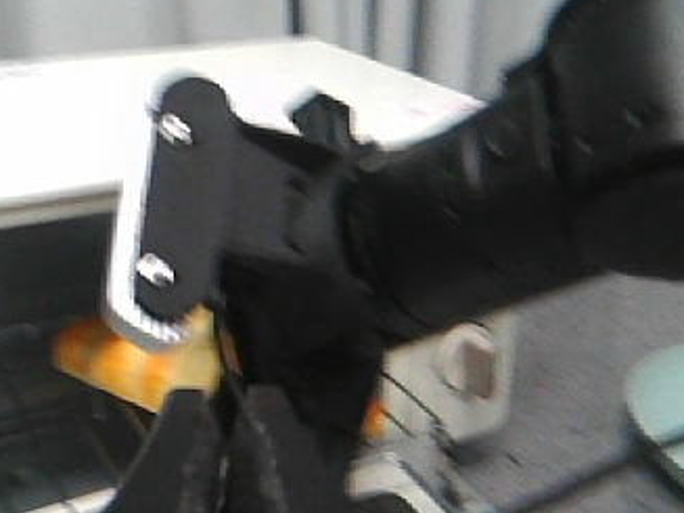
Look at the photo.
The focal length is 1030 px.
Between the surface at (352, 202) and the surface at (605, 302), what's closest to the camera?
=> the surface at (352, 202)
Between the surface at (99, 109) and the surface at (333, 329), what's closest to the camera?
=> the surface at (333, 329)
Between the surface at (86, 474) and the surface at (193, 170), what's closest to the camera?
=> the surface at (193, 170)
Along the viewing direction, how far away is the surface at (511, 308)?
=> 30.3 centimeters
Distance, the surface at (511, 308) to the surface at (193, 170)?
=> 9.8 centimeters
Please give distance of the surface at (86, 474) from the surface at (99, 109).
=> 17.4 centimeters
